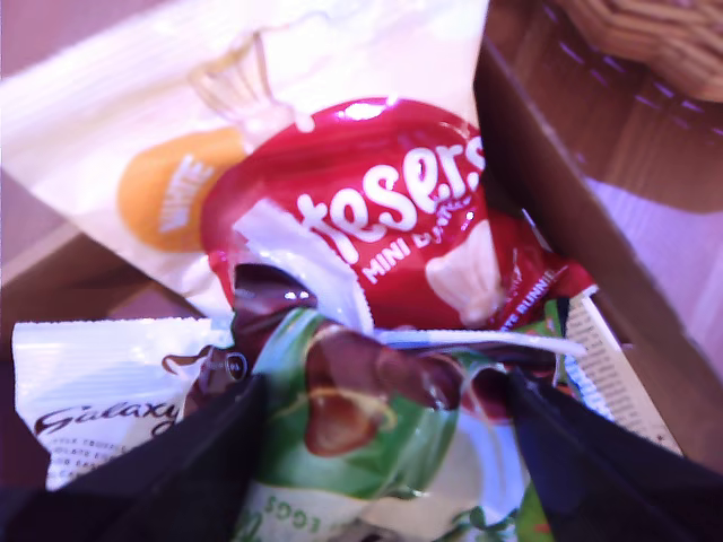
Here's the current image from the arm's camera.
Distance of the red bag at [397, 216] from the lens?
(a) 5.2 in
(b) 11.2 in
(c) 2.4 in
a
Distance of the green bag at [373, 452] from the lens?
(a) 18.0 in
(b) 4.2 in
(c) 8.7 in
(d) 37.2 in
b
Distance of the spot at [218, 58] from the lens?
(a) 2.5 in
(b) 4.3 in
b
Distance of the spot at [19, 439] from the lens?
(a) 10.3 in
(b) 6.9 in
b
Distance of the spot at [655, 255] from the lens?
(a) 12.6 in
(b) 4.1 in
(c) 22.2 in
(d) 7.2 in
d
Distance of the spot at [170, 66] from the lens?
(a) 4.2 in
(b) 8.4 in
a
